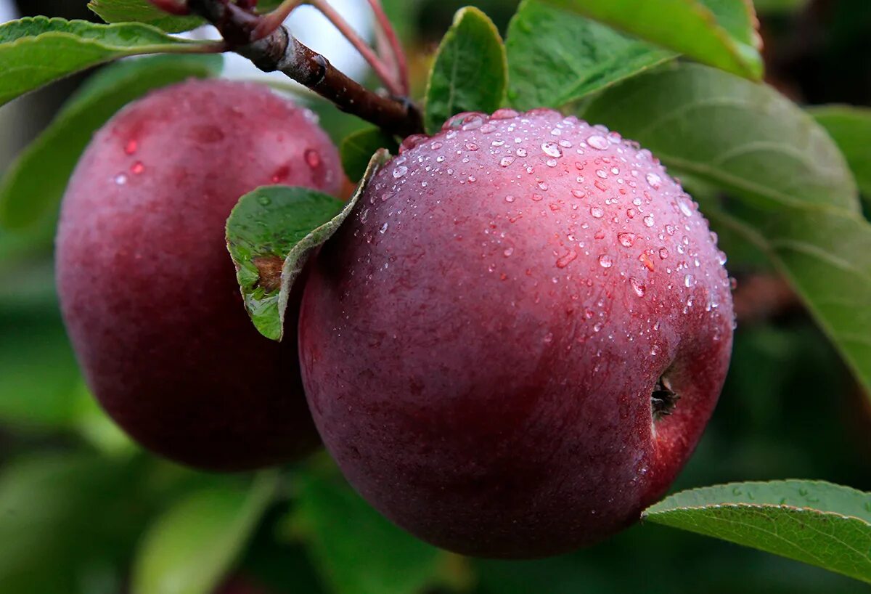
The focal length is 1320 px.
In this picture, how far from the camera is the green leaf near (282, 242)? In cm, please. about 23 centimetres
